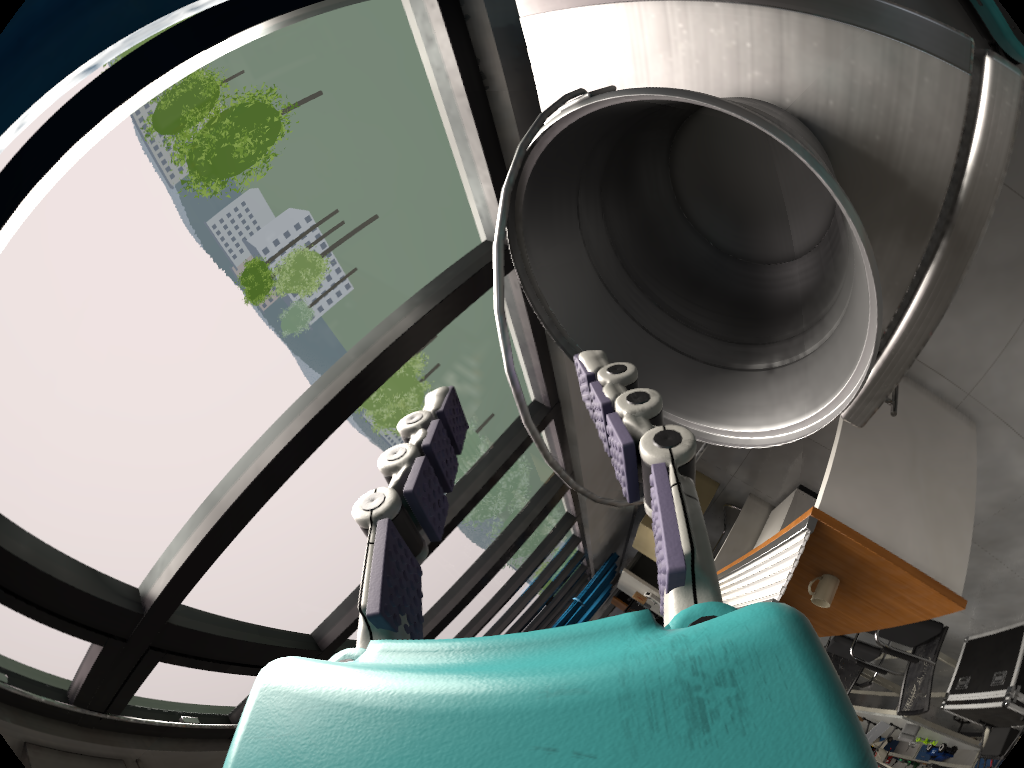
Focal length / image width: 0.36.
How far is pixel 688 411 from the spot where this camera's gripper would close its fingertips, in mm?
233

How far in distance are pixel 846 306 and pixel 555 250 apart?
0.252 metres

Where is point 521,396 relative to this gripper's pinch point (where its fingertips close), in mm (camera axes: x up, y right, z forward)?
(6, 1, 15)

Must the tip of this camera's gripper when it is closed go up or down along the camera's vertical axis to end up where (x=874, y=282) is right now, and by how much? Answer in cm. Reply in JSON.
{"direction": "up", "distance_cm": 5.7}

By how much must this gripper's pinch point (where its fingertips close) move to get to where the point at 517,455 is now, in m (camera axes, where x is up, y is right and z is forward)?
(-0.212, 0.014, 1.001)

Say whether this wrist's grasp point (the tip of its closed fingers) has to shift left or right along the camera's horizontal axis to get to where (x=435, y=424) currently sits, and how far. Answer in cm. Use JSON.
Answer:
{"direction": "left", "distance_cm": 3.1}

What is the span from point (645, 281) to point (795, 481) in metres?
2.123

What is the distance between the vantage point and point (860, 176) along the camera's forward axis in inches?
8.33

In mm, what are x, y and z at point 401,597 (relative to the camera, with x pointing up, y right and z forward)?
(-50, -26, 76)

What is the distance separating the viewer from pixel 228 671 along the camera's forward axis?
54.5cm

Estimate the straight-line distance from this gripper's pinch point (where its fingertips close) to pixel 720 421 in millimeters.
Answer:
230

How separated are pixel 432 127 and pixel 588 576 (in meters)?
17.584

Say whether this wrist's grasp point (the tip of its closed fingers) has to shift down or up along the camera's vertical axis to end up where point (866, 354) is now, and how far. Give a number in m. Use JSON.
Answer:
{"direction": "up", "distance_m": 0.028}

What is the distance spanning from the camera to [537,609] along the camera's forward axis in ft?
8.982

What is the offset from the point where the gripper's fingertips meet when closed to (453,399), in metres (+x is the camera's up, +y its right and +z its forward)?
(0.004, -0.028, 0.010)

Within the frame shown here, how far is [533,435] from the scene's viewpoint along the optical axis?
173 mm

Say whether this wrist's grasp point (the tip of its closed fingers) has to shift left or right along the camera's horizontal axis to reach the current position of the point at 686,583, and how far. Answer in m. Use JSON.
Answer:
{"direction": "right", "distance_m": 0.029}

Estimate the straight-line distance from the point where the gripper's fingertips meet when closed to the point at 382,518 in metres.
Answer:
0.074

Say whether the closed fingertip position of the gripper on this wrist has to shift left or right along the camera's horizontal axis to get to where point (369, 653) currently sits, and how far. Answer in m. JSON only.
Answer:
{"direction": "left", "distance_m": 0.025}

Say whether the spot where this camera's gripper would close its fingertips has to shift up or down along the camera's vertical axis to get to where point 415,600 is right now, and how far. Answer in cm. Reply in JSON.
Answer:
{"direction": "down", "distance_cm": 4.4}
